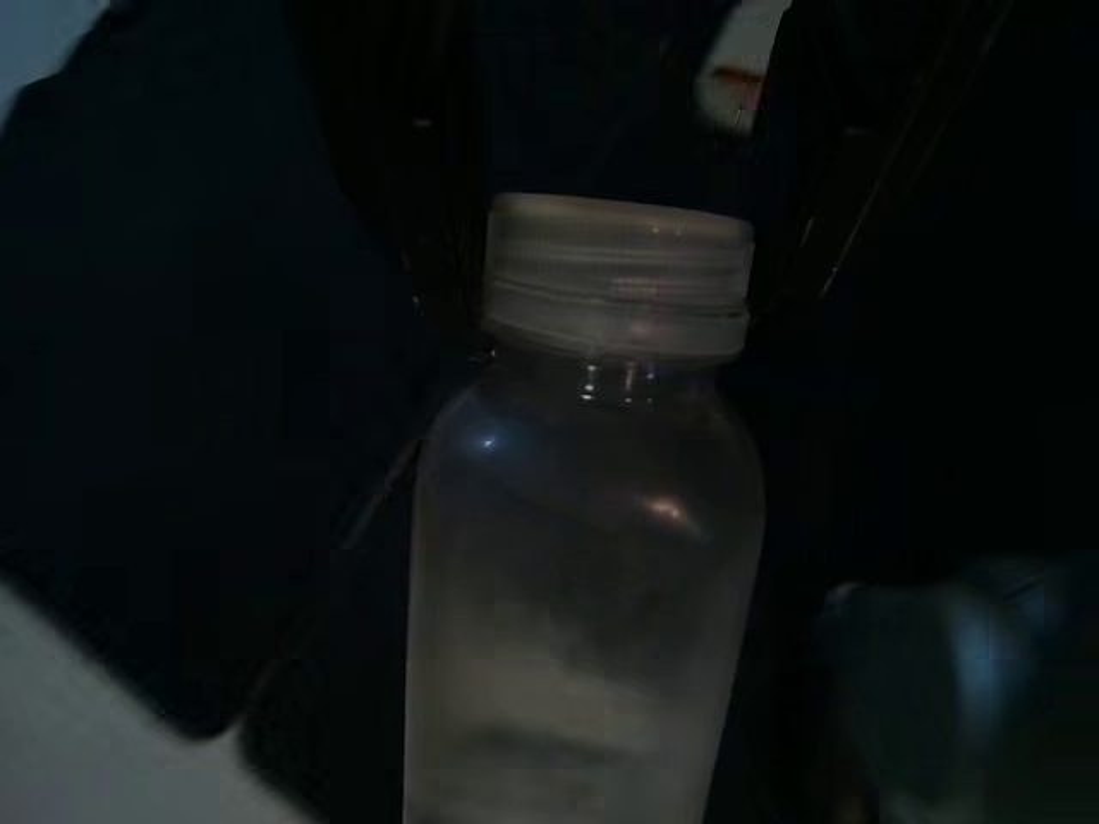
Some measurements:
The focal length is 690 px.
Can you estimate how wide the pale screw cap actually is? Approximately 0.7 in
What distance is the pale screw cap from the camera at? Approximately 3.2 in
